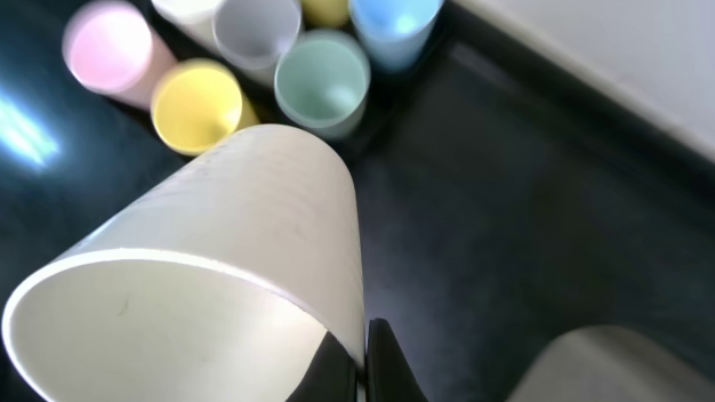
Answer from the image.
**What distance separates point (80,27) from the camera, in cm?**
30.9

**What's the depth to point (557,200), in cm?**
34.2

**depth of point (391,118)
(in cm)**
36.1

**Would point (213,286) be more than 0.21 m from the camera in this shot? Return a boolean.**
false

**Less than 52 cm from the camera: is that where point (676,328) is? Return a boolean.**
true

